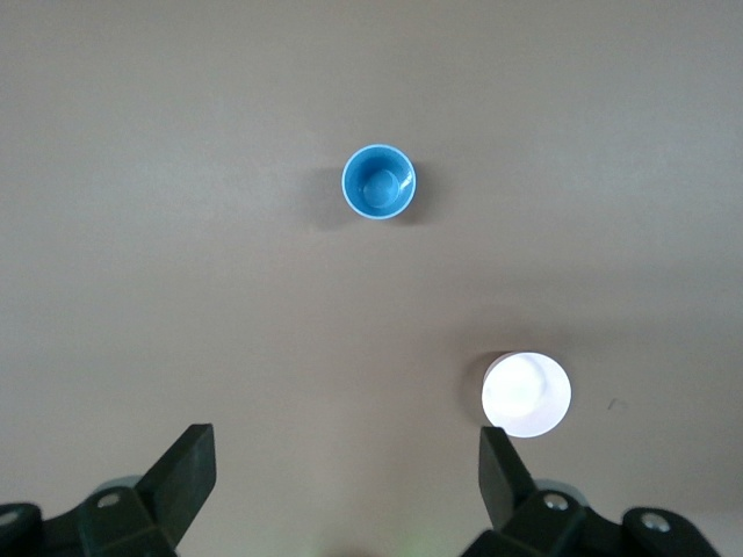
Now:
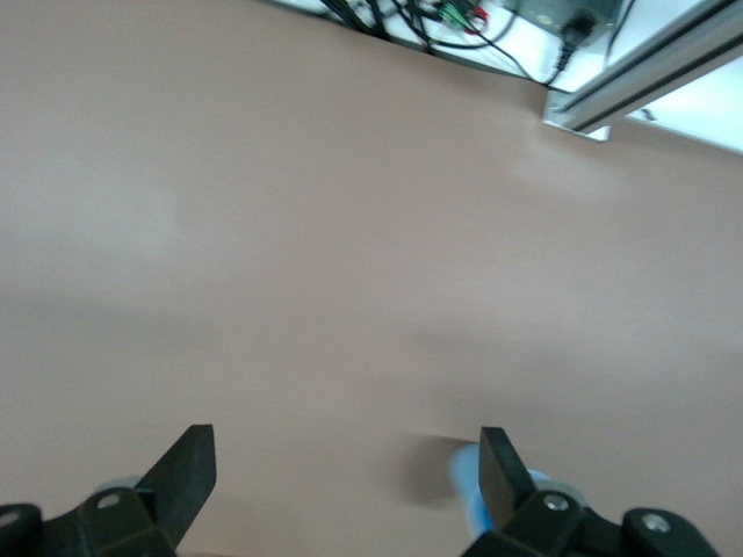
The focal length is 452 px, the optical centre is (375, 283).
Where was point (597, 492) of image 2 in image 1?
out of view
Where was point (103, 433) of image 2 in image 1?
[402, 277]
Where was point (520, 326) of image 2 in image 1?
[717, 109]
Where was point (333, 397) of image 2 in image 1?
[567, 209]
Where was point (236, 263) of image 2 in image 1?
[467, 121]
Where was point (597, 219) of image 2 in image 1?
out of view
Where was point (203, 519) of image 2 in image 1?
[489, 324]
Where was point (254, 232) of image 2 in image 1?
[475, 92]
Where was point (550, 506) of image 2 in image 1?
on the gripper
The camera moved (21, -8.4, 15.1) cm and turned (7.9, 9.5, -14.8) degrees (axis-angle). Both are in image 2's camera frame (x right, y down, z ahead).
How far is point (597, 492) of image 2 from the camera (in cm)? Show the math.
In image 1: out of view, so can't triangulate
Estimated depth: about 53.8 cm
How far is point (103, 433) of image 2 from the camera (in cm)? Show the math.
In image 1: (402, 277)
Lens distortion: small
With the camera's turn undone = (402, 277) rotated by (-7.9, -9.5, 14.8) degrees = (320, 337)
Shift in x = 320 - 103 = 217 px
Pixels from centre = 320 - 375 = -55 px
Depth = (focal length * move right - pixels from centre * move ahead) / shift = (452 * 21 - (-55) * 15.1) / 217 = (9492 - (-830.5)) / 217 = 10322.5 / 217 = 47.6 cm
